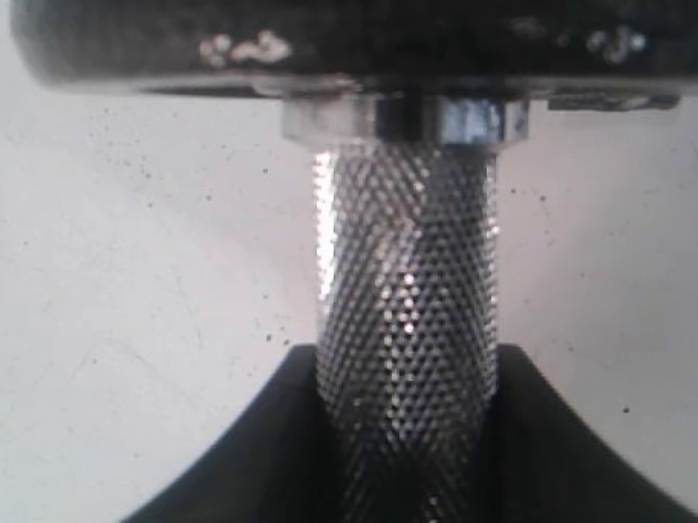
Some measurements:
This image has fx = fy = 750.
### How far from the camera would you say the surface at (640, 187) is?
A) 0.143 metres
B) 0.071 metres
A

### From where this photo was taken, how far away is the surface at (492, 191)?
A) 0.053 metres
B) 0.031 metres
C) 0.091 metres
C

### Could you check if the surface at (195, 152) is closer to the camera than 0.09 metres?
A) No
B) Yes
A

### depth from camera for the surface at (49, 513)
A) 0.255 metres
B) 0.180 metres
B

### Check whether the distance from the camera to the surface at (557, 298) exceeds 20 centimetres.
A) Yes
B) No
B

